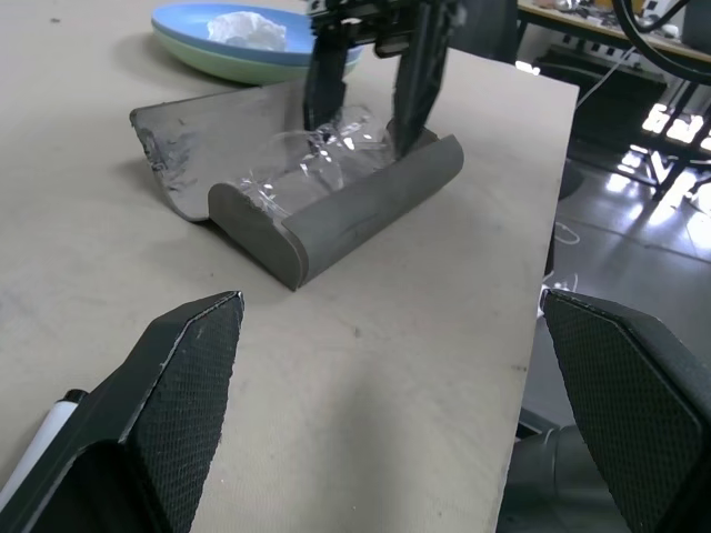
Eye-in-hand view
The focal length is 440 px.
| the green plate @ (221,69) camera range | 0.333 m |
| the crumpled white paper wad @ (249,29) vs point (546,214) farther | the crumpled white paper wad @ (249,29) |
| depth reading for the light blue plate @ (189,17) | 0.388 m |
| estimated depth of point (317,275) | 0.192 m |
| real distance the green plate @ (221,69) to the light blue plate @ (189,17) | 0.102 m |
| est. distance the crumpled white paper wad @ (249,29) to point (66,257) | 0.250 m |
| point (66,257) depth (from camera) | 0.171 m |
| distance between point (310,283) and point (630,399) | 0.136 m |
